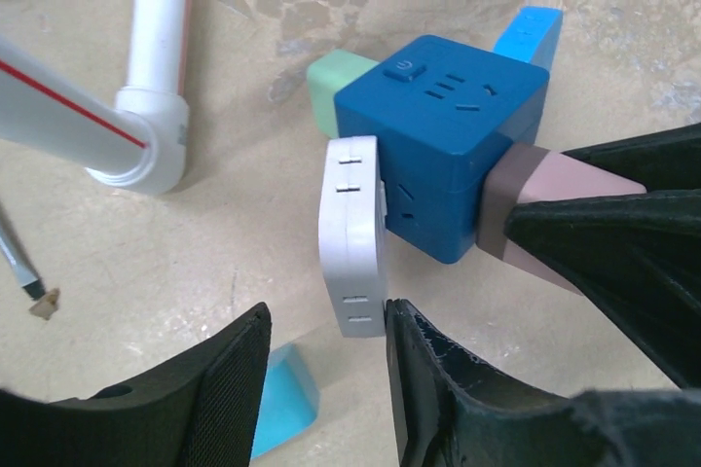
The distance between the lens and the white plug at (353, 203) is 12.2 cm.
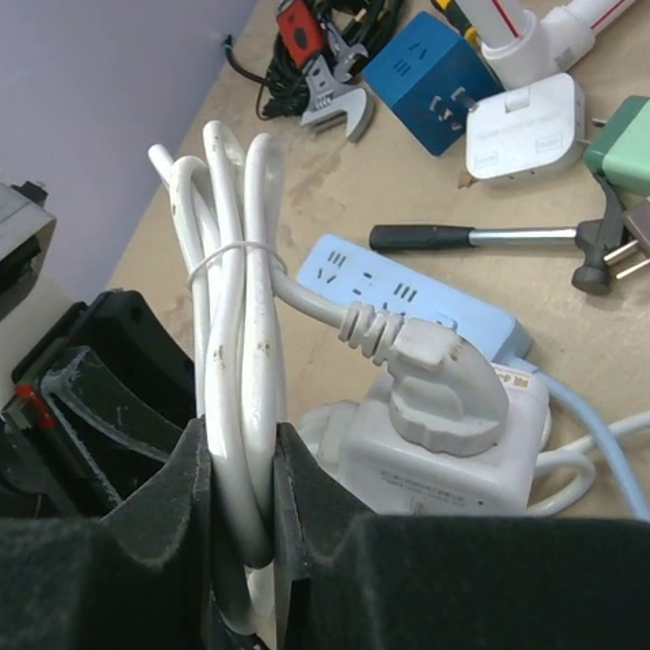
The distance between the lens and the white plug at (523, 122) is 34.5 cm.
